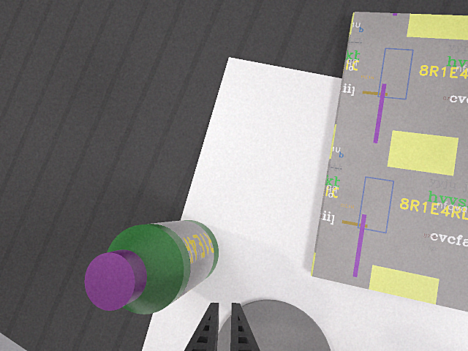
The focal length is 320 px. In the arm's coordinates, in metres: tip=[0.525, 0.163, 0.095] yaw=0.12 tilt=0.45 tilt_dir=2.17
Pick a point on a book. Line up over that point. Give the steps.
Book: pixel (400, 161)
Spot straight below the gripper: (256, 272)
Offset right in the image ≈ 0.111 m
Offset up in the image ≈ 0.089 m
Image right, in the arm's axes = (cos(yaw), sin(yaw)) = (cos(0.12), sin(0.12)) = (0.993, 0.120)
Image up, in the arm's axes = (-sin(yaw), cos(yaw)) = (-0.120, 0.993)
Move = offset right × image right + offset up × image up = 0.111 × (0.993, 0.120) + 0.089 × (-0.120, 0.993) = (0.100, 0.102) m
Target = tip + move = (0.525, 0.163) + (0.100, 0.102) = (0.625, 0.265) m
Length of the move = √(0.100² + 0.102²) = 0.143 m
Lined up already (within 0.02 m)? 0.143 ≥ 0.02, so no
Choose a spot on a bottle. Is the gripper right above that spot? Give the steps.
Bottle: pixel (151, 266)
Spot straight below the gripper: (256, 272)
Offset right in the image ≈ -0.045 m
Offset up in the image ≈ 0.020 m
Image right, in the arm's axes = (cos(yaw), sin(yaw)) = (cos(0.12), sin(0.12)) = (0.993, 0.120)
Image up, in the arm's axes = (-sin(yaw), cos(yaw)) = (-0.120, 0.993)
Move = offset right × image right + offset up × image up = -0.045 × (0.993, 0.120) + 0.020 × (-0.120, 0.993) = (-0.047, 0.014) m
Target = tip + move = (0.525, 0.163) + (-0.047, 0.014) = (0.478, 0.177) m
Length of the move = √((-0.047)² + 0.014²) = 0.049 m
Lined up (within 0.02 m)? 0.049 ≥ 0.02, so no
